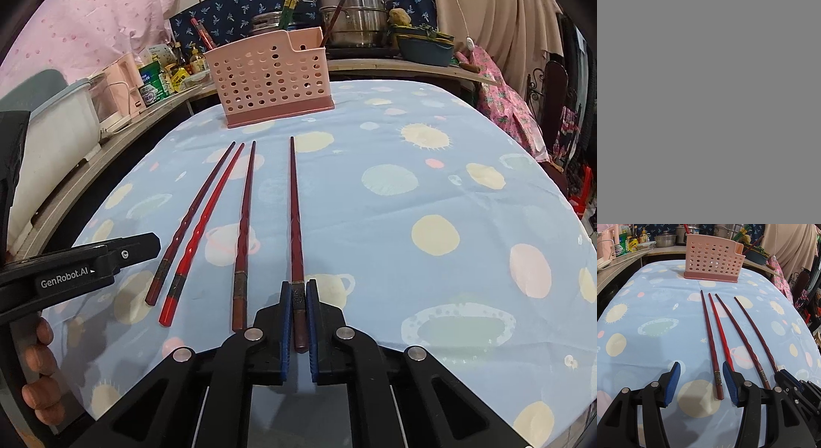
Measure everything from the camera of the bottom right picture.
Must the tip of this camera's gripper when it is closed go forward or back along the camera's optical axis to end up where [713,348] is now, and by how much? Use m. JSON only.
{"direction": "forward", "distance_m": 0.031}

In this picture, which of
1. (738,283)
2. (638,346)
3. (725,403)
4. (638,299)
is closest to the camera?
(725,403)

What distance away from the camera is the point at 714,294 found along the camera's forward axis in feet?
0.82

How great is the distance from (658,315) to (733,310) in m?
0.16

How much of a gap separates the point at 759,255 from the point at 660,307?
2.857 feet

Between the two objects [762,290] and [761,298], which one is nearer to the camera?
[761,298]

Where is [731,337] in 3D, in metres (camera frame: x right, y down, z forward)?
(0.040, 0.003, 0.181)

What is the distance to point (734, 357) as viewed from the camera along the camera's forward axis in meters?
0.16

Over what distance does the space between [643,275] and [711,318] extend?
311 millimetres

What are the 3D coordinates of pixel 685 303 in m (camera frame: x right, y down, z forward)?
(-0.050, -0.070, 0.213)

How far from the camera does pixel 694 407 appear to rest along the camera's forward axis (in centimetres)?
10.8

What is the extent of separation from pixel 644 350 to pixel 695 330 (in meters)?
0.09

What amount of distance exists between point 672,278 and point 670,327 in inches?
7.95

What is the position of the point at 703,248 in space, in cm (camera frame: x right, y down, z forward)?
(-0.9, -23.8, 21.6)

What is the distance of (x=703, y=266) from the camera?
0.868 feet

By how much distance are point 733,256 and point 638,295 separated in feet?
0.95

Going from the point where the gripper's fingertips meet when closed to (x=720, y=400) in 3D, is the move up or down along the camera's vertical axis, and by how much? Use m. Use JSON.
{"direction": "down", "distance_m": 0.049}

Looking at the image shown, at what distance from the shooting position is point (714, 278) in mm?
302

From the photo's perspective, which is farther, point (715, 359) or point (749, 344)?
point (749, 344)

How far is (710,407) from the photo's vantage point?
11.1 cm

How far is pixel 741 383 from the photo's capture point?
7.9 centimetres

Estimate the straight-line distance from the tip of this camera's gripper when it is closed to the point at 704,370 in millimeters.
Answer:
16

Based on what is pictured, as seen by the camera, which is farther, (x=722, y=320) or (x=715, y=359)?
(x=722, y=320)

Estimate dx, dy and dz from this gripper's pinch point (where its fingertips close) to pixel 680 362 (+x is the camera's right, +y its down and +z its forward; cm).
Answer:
(-2.9, 0.2, 1.0)

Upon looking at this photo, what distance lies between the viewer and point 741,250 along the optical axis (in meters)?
0.27

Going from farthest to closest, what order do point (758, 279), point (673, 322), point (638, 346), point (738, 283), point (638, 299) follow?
point (758, 279)
point (738, 283)
point (638, 299)
point (673, 322)
point (638, 346)

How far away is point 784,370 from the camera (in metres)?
0.14
